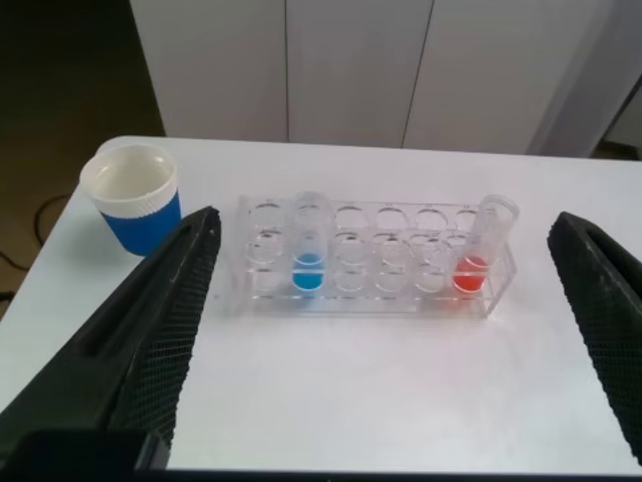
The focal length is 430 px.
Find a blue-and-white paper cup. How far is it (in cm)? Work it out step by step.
Position in the image: (127, 181)
Endpoints: (104, 217), (175, 167)
Apparent size = √((175 − 104)² + (217 − 167)²) = 87 px
Real size ≈ 7.2 cm
Depth = focal length × real size / apparent size = 430 × 7.2 / 87 = 35.6 cm
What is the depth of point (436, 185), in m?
0.525
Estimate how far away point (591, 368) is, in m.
0.384
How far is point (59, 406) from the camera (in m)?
0.064
